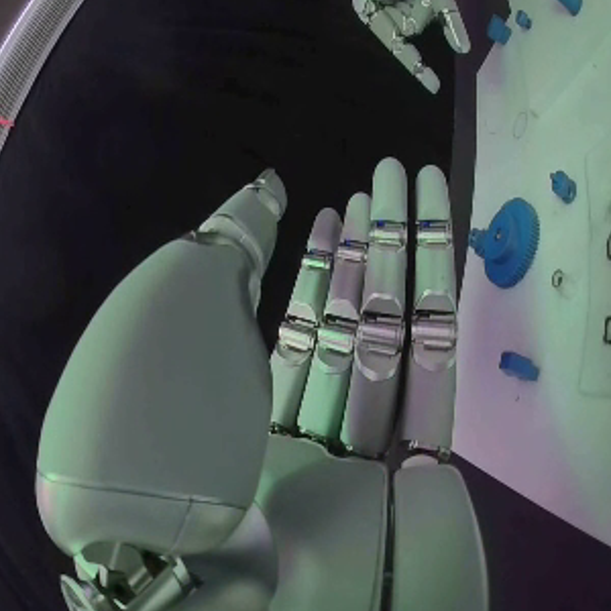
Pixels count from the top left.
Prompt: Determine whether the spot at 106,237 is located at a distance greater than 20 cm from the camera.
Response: yes

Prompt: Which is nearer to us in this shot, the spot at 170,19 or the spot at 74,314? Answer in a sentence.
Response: The spot at 74,314 is the nearer one.

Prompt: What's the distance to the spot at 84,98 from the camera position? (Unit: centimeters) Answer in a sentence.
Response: It's roughly 64.1 cm from the lens.

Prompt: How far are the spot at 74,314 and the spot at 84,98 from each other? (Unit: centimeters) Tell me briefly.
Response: Estimated: 63.8 cm.

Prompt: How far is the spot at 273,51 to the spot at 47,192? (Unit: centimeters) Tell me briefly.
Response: Approximately 82.2 cm.

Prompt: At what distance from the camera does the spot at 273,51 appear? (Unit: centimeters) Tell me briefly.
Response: 63.8 cm.

